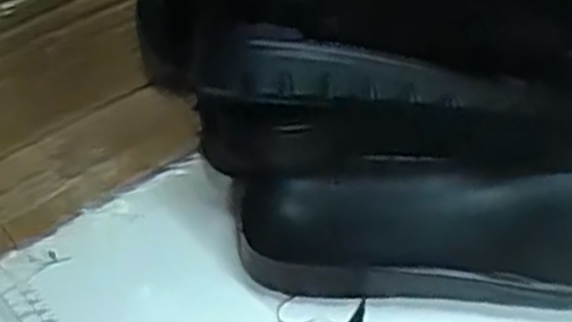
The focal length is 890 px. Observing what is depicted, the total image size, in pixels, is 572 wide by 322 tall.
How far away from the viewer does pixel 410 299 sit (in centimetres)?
48.3

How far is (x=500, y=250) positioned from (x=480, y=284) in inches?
2.35

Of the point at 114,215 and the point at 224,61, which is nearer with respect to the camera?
the point at 224,61

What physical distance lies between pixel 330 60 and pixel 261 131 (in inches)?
2.47

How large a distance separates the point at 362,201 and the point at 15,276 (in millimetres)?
212

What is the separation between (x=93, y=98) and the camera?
64.3 cm

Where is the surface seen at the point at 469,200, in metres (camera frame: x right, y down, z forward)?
(0.111, 0.024, 0.534)

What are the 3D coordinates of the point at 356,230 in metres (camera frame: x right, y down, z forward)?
(0.042, 0.041, 0.530)

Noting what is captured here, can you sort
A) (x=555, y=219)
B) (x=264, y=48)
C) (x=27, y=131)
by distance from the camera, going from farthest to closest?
(x=27, y=131), (x=555, y=219), (x=264, y=48)

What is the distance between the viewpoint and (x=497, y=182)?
1.758 feet

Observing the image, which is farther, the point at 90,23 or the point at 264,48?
the point at 90,23

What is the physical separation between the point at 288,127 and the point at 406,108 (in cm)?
6.8

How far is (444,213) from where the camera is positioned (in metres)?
0.532

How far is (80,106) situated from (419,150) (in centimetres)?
25.2

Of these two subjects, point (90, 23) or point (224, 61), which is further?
point (90, 23)

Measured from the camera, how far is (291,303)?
49.8 cm

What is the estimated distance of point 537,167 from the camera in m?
0.537

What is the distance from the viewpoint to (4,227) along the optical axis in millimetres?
564

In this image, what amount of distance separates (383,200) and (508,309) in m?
0.099

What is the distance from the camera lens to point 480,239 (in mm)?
531

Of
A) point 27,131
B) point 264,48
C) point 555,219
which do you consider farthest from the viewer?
point 27,131

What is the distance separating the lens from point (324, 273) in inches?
19.26

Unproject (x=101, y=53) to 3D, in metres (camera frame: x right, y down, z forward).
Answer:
(-0.130, -0.076, 0.635)
